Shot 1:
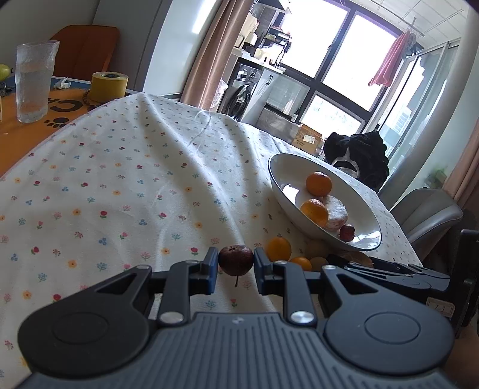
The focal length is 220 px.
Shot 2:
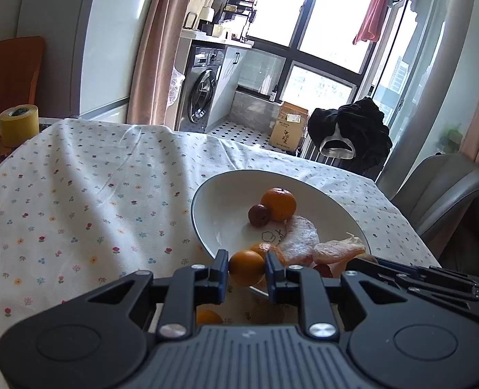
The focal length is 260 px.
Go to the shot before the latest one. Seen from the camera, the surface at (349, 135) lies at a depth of 2554 mm.
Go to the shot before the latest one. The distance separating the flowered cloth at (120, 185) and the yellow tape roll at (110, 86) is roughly 274 mm.
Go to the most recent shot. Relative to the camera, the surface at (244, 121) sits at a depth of 2883 mm.
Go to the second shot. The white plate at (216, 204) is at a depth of 289 mm.
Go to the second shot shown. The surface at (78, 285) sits 177 mm from the camera.
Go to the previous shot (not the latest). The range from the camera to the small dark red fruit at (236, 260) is 139 mm.
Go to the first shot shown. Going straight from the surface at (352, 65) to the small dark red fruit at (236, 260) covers 2936 mm.
